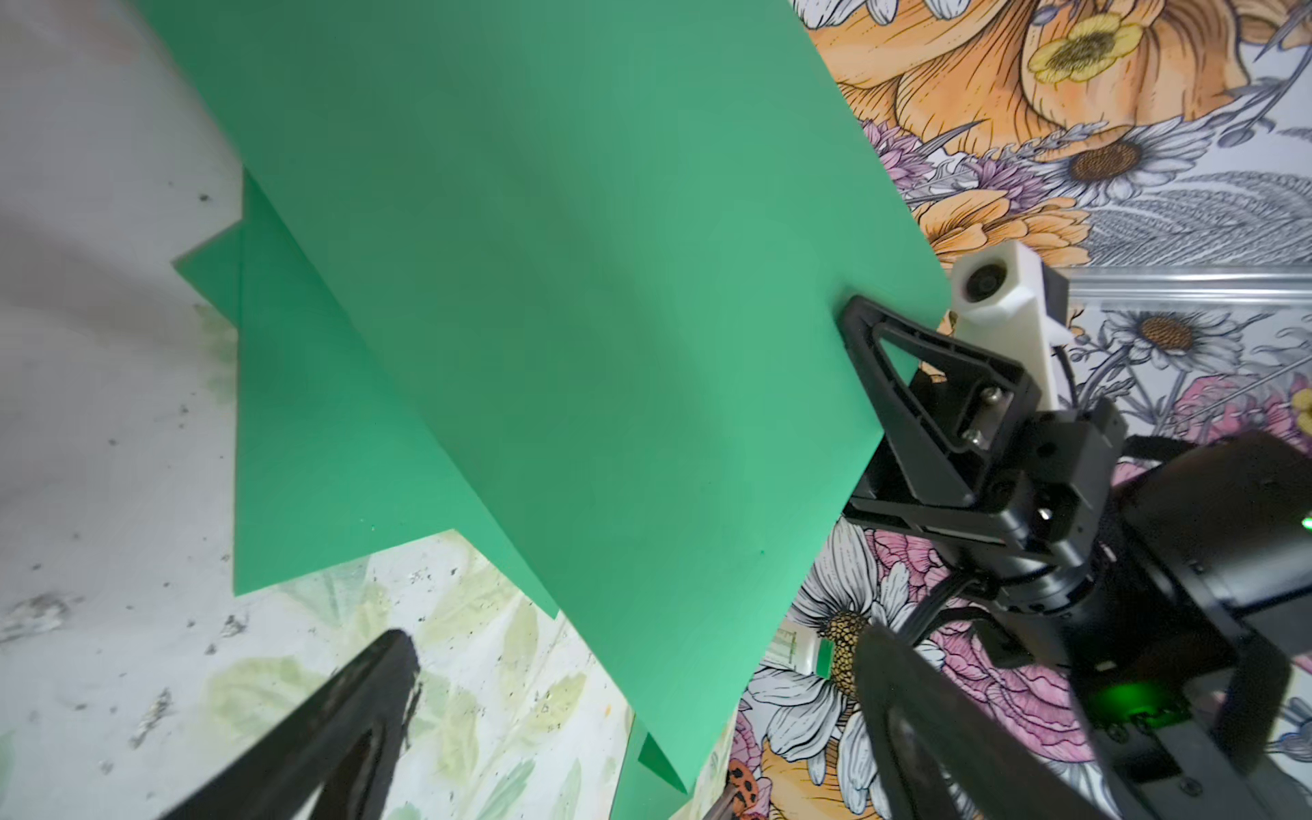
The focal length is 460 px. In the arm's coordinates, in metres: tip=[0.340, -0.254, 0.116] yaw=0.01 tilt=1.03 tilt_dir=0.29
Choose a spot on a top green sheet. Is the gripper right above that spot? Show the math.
Top green sheet: pixel (568, 320)
Spot straight below the gripper: (363, 518)
Gap right in the picture ≈ 0.037 m
Gap up in the picture ≈ 0.060 m
Picture right, in the arm's axes = (cos(yaw), sin(yaw)) = (cos(0.01), sin(0.01)) = (1.000, 0.010)
Picture up, in the arm's axes = (-sin(yaw), cos(yaw)) = (-0.010, 1.000)
Move = gap right × picture right + gap up × picture up = 0.037 × (1.000, 0.010) + 0.060 × (-0.010, 1.000) = (0.036, 0.060) m
Goal = tip + move = (0.340, -0.254) + (0.036, 0.060) = (0.376, -0.194) m
Distance to move = √(0.036² + 0.060²) = 0.070 m
Lined up (within 0.02 m)? 0.070 ≥ 0.02, so no
